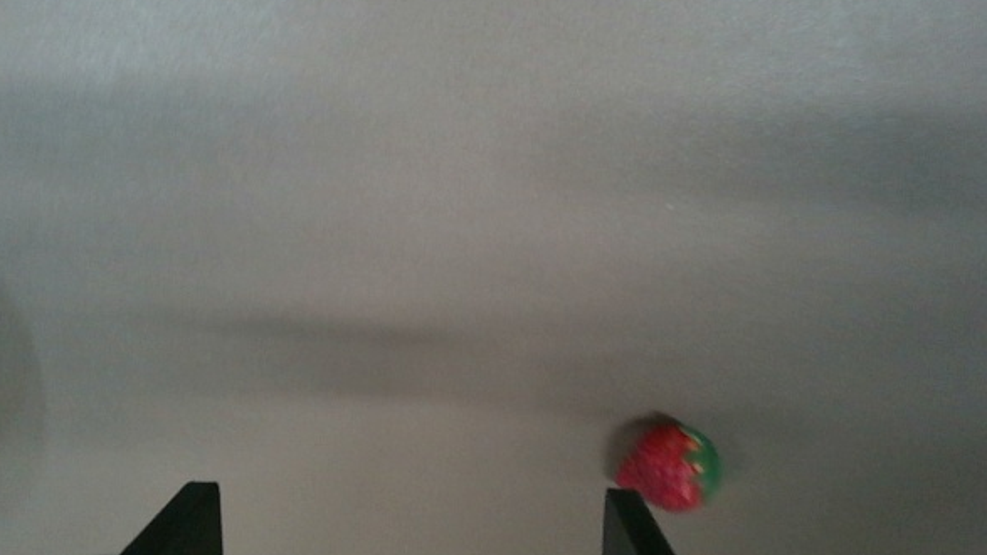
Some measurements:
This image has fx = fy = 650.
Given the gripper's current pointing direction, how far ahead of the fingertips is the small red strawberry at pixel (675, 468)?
0.072 m along the approach axis.
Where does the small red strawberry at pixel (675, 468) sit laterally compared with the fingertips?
Best guess: 0.091 m to the right.
